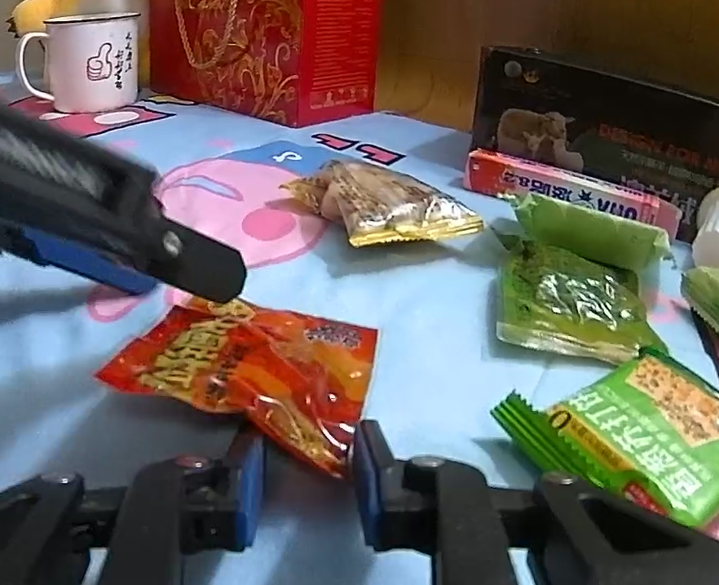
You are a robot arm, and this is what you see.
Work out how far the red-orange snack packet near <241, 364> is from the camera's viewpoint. Roughly 6.1 inches.
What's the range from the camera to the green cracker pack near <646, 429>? Roughly 6.1 inches.
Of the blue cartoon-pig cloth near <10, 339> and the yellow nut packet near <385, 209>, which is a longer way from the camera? The yellow nut packet is the farther one.
